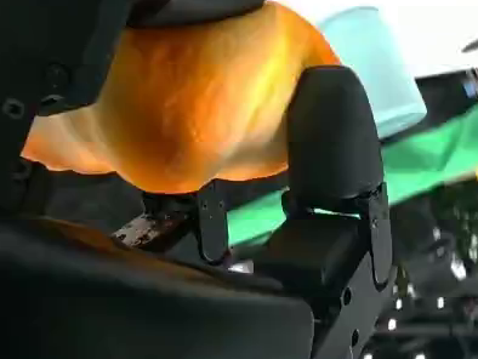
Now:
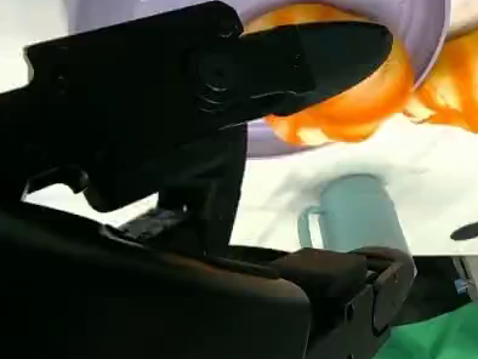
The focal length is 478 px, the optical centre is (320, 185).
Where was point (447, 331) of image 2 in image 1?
[458, 137]
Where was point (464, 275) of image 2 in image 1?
[473, 78]
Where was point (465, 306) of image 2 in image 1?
[475, 110]
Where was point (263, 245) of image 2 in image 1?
hidden
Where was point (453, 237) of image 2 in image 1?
[464, 51]
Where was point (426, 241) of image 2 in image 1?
[434, 61]
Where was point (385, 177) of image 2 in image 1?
[385, 7]
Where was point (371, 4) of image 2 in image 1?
out of view
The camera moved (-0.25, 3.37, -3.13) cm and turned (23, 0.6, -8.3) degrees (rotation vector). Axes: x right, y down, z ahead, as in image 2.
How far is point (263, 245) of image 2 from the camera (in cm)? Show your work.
Match in image 1: hidden, so can't triangulate
Estimated depth ≈ 53.9 cm
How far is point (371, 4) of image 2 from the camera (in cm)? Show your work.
Match in image 1: out of view, so can't triangulate
Estimated depth ≈ 26.7 cm
